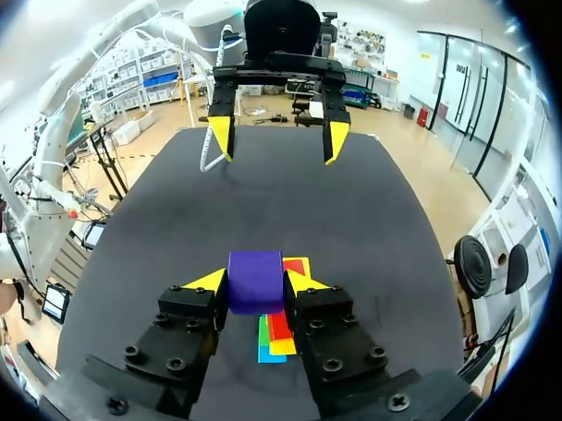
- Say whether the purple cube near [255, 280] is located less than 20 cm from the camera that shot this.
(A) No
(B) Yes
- (B)
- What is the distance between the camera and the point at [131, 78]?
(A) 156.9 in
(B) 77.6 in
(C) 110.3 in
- (C)
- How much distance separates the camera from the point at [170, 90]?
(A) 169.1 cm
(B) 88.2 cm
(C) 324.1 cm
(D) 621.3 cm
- (C)
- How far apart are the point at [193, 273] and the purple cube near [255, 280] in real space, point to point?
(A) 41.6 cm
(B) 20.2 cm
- (B)
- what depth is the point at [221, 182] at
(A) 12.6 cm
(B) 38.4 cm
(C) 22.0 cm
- (B)
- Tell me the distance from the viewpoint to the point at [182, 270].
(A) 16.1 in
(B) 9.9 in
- (B)
